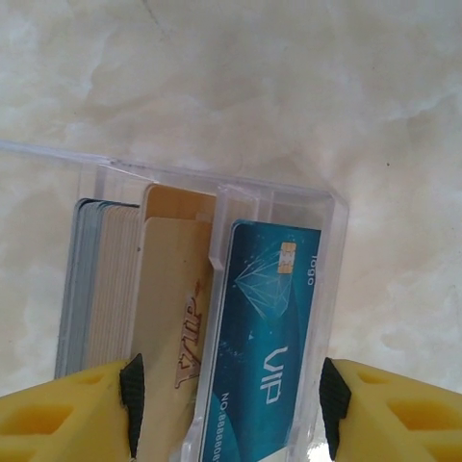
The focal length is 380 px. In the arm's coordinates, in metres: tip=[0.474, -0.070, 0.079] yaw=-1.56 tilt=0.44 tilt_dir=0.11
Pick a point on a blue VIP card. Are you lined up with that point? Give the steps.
Blue VIP card: pixel (263, 337)
Going straight down, the gripper lands at: (234, 347)
Error right in the image ≈ 0.010 m
Error up in the image ≈ 0.001 m
Image right, in the arm's axes = (cos(yaw), sin(yaw)) = (cos(-1.56), sin(-1.56)) = (0.011, -1.000)
Image up, in the arm's axes = (-sin(yaw), cos(yaw)) = (1.000, 0.011)
Move = error right × image right + error up × image up = 0.010 × (0.011, -1.000) + 0.001 × (1.000, 0.011) = (0.001, -0.010) m
Goal = tip + move = (0.474, -0.070) + (0.001, -0.010) = (0.475, -0.080) m
Length of the move = √(0.001² + (-0.010)²) = 0.010 m
Lined up (within 0.02 m)? 0.010 < 0.02, so yes
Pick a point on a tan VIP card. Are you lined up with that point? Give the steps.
Tan VIP card: pixel (166, 318)
Going straight down, the gripper lands at: (234, 347)
Error right in the image ≈ -0.018 m
Error up in the image ≈ 0.012 m
Image right, in the arm's axes = (cos(yaw), sin(yaw)) = (cos(-1.56), sin(-1.56)) = (0.011, -1.000)
Image up, in the arm's axes = (-sin(yaw), cos(yaw)) = (1.000, 0.011)
Move = error right × image right + error up × image up = -0.018 × (0.011, -1.000) + 0.012 × (1.000, 0.011) = (0.012, 0.018) m
Goal = tip + move = (0.474, -0.070) + (0.012, 0.018) = (0.486, -0.052) m
Length of the move = √(0.012² + 0.018²) = 0.022 m
Lined up (within 0.02 m)? 0.022 ≥ 0.02, so no
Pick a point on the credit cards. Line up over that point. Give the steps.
Credit cards: pixel (94, 279)
Going straight down, the gripper lands at: (234, 347)
Error right in the image ≈ -0.034 m
Error up in the image ≈ 0.024 m
Image right, in the arm's axes = (cos(yaw), sin(yaw)) = (cos(-1.56), sin(-1.56)) = (0.011, -1.000)
Image up, in the arm's axes = (-sin(yaw), cos(yaw)) = (1.000, 0.011)
Move = error right × image right + error up × image up = -0.034 × (0.011, -1.000) + 0.024 × (1.000, 0.011) = (0.024, 0.034) m
Goal = tip + move = (0.474, -0.070) + (0.024, 0.034) = (0.498, -0.036) m
Length of the move = √(0.024² + 0.034²) = 0.042 m
Already lined up (within 0.02 m)? 0.042 ≥ 0.02, so no
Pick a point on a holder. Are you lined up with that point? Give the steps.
Holder: pixel (8, 250)
Going straight down, the gripper lands at: (234, 347)
Error right in the image ≈ -0.098 m
Error up in the image ≈ 0.028 m
Image right, in the arm's axes = (cos(yaw), sin(yaw)) = (cos(-1.56), sin(-1.56)) = (0.011, -1.000)
Image up, in the arm's axes = (-sin(yaw), cos(yaw)) = (1.000, 0.011)
Move = error right × image right + error up × image up = -0.098 × (0.011, -1.000) + 0.028 × (1.000, 0.011) = (0.027, 0.098) m
Goal = tip + move = (0.474, -0.070) + (0.027, 0.098) = (0.501, 0.028) m
Length of the move = √(0.027² + 0.098²) = 0.102 m
Lined up (within 0.02 m)? 0.102 ≥ 0.02, so no
